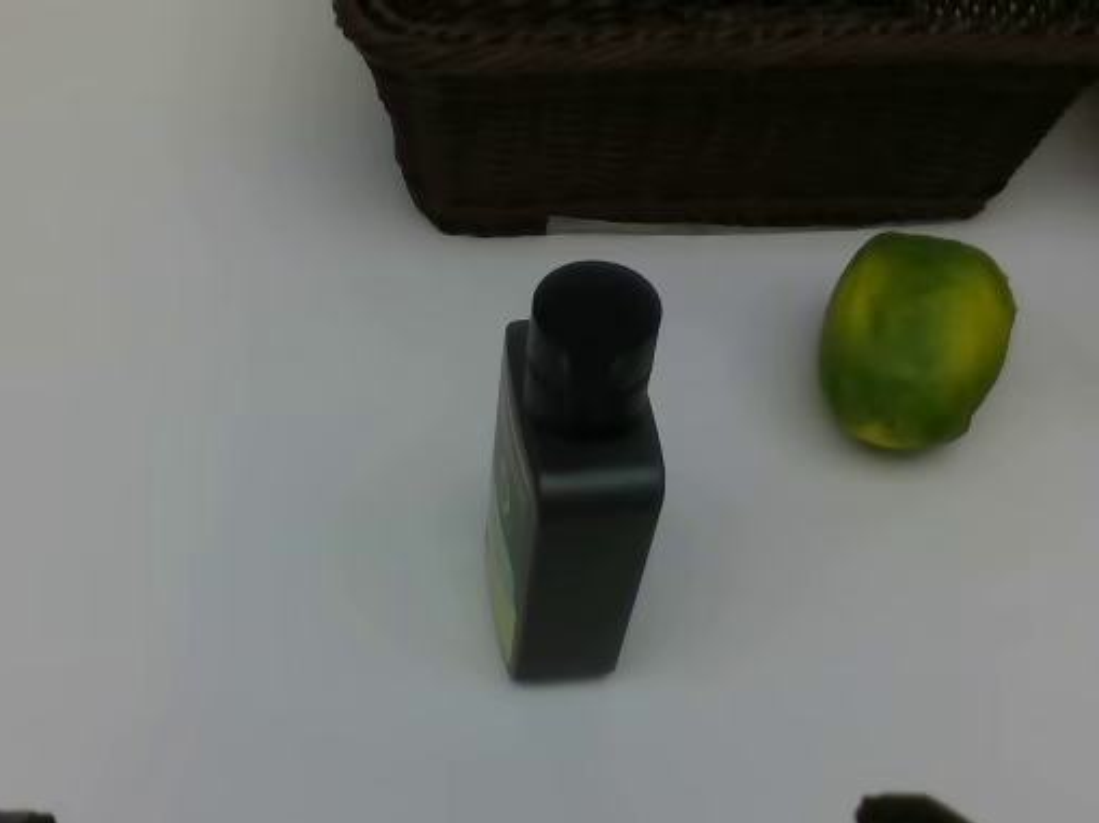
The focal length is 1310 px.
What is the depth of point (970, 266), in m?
0.45
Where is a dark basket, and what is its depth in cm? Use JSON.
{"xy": [713, 130], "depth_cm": 48.2}
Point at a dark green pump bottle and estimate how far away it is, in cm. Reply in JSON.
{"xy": [575, 508], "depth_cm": 33.7}
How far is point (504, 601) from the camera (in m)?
0.40
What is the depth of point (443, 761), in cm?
39.6
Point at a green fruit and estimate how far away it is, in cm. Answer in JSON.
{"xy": [916, 342], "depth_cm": 43.3}
